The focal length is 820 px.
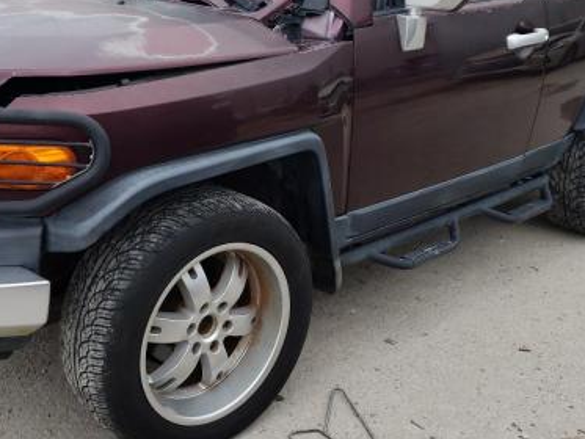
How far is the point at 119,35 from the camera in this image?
2.58 meters

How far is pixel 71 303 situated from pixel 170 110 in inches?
26.2

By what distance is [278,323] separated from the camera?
2.92m

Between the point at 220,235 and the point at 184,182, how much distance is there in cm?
22

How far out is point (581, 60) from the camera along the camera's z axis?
413 cm

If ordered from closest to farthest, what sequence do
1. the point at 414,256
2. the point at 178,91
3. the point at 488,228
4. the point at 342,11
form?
1. the point at 178,91
2. the point at 342,11
3. the point at 414,256
4. the point at 488,228

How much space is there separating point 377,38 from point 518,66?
96 centimetres

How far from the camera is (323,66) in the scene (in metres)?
2.83

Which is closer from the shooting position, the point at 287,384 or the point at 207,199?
the point at 207,199

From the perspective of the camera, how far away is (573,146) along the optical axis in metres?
4.48

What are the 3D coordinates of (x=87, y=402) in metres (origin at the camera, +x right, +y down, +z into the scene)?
(-0.63, 0.56, 2.50)

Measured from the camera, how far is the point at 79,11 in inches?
113

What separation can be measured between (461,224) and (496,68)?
1.55 m

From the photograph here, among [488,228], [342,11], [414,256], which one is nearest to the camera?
[342,11]

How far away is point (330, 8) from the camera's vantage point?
2.92 m

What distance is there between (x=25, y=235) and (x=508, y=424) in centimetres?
186

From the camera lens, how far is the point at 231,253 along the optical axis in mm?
2739

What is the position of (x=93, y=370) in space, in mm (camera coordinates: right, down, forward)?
(-587, 446, 2414)

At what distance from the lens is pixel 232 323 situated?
286 cm

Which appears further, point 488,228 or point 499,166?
point 488,228

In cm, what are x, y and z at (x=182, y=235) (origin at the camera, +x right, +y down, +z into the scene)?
(-33, 5, 246)

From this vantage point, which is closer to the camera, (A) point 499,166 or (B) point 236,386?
(B) point 236,386

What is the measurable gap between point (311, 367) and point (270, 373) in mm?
456
